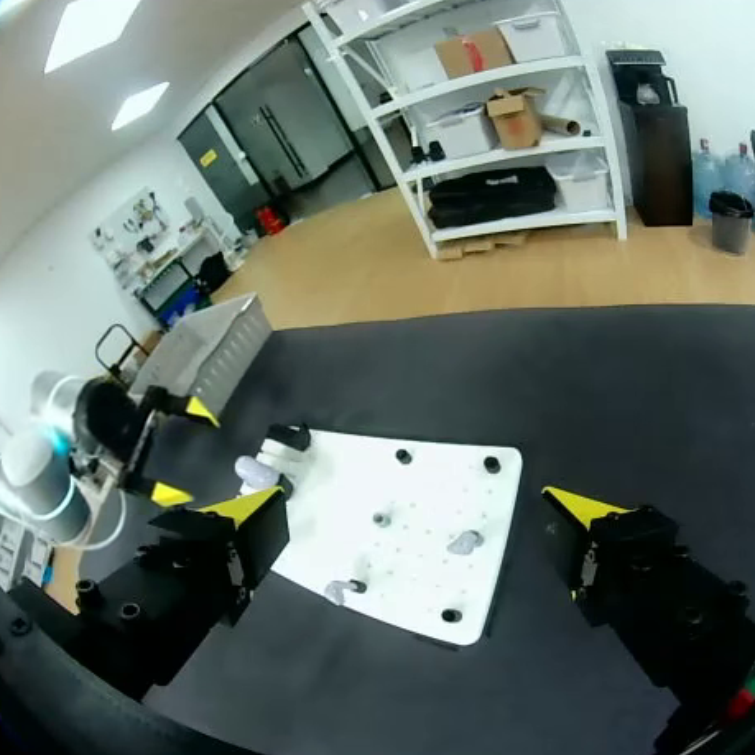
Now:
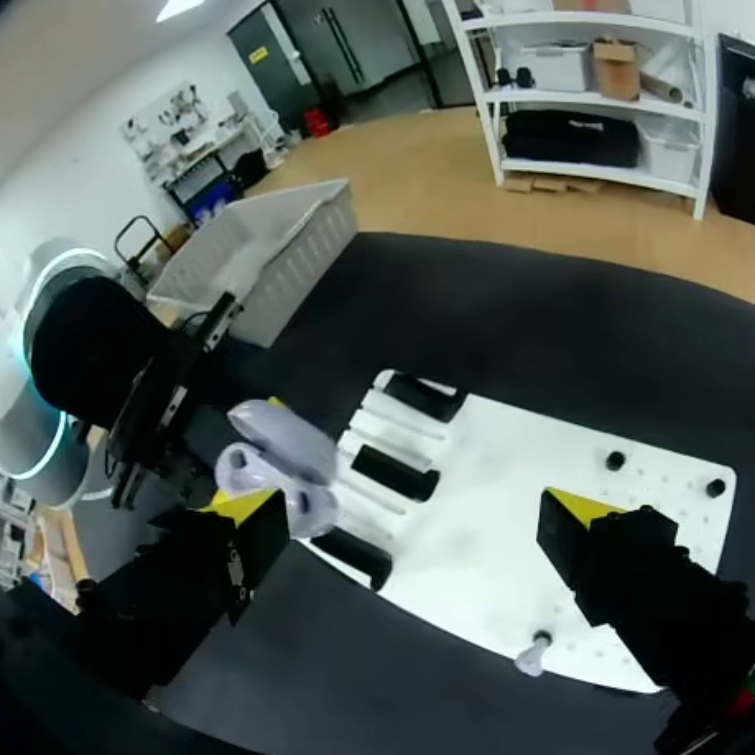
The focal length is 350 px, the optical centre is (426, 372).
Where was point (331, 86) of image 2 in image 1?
[279, 182]
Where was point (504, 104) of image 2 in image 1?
[426, 179]
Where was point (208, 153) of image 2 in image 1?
[172, 260]
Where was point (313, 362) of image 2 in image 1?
[238, 429]
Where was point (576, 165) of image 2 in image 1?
[499, 222]
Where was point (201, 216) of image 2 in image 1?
[173, 322]
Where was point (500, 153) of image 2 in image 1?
[429, 227]
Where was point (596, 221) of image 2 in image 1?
[524, 270]
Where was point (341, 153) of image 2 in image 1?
[294, 249]
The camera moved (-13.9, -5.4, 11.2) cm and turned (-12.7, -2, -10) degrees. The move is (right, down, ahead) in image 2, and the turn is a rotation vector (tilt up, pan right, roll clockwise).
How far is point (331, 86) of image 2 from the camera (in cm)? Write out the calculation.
Match in image 1: (279, 182)
Lens distortion: too large to triangulate
Estimated depth: about 307.3 cm
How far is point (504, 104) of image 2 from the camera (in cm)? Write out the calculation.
Match in image 1: (426, 179)
Lens distortion: too large to triangulate
Estimated depth: about 165.2 cm
